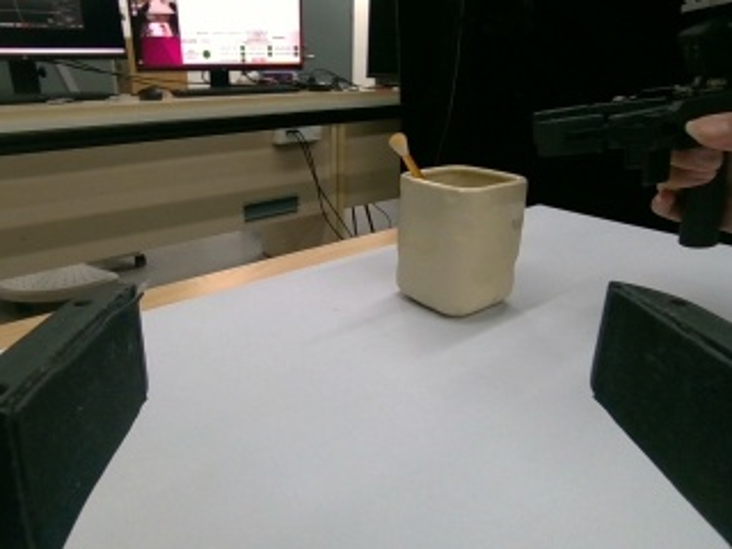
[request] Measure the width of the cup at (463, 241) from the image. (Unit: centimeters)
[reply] Around 9.4 centimeters across.
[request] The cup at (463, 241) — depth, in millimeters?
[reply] That's 370 millimeters.
